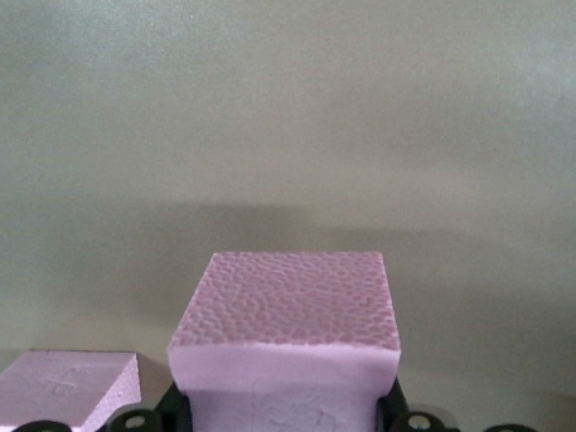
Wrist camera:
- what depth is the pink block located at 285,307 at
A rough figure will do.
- roughly 14 cm
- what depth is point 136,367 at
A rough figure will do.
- roughly 28 cm
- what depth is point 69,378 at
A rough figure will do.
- roughly 25 cm
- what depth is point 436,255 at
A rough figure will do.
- roughly 24 cm
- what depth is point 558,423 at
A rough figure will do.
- roughly 26 cm
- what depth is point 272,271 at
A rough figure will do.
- roughly 16 cm
